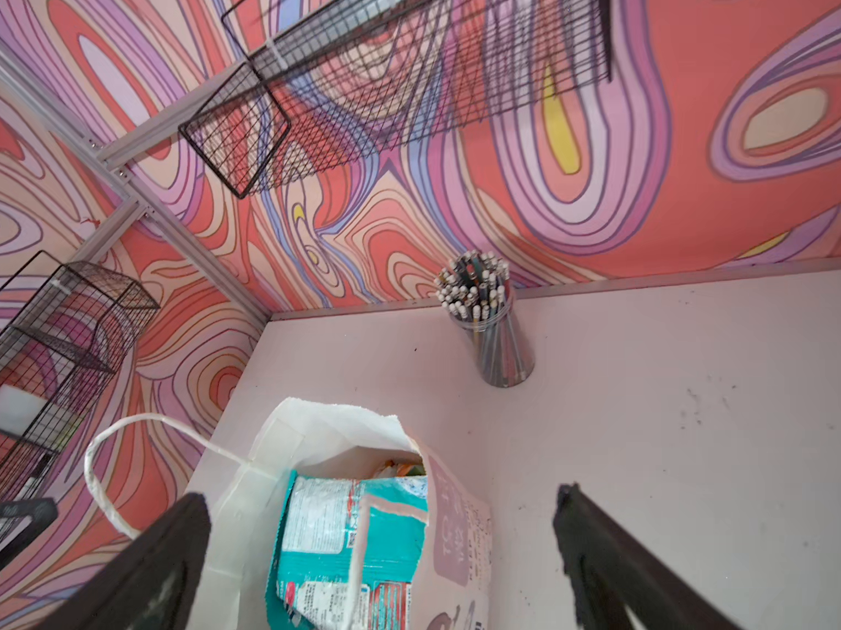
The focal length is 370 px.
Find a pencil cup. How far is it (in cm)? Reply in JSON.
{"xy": [501, 349], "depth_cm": 48.7}
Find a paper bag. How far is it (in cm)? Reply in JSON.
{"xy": [314, 438], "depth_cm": 36.2}
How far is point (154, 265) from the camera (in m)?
0.78
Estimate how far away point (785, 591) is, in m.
0.31
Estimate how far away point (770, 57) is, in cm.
34.7
